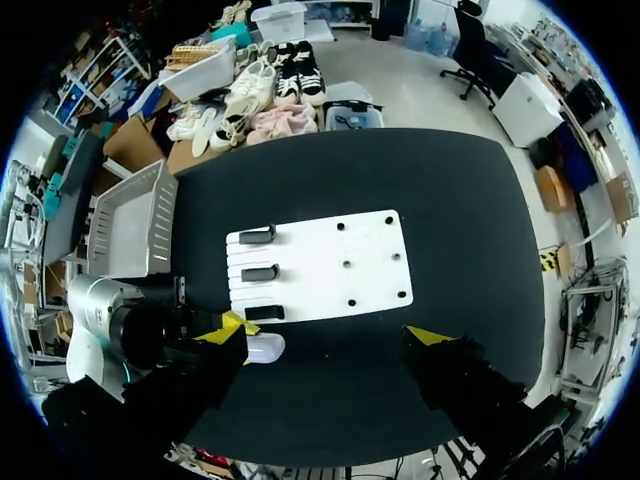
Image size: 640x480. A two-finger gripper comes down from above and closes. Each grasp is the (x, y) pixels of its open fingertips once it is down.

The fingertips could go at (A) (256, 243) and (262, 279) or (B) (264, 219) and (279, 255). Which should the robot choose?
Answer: B

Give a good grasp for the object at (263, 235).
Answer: [[260, 227], [262, 251]]

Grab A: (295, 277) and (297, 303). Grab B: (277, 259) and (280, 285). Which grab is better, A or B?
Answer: B

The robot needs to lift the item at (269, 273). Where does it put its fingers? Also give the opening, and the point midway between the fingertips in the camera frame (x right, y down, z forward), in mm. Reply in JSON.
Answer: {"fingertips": [[263, 262], [266, 287]], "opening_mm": 41, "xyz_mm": [-95, 38, 326]}

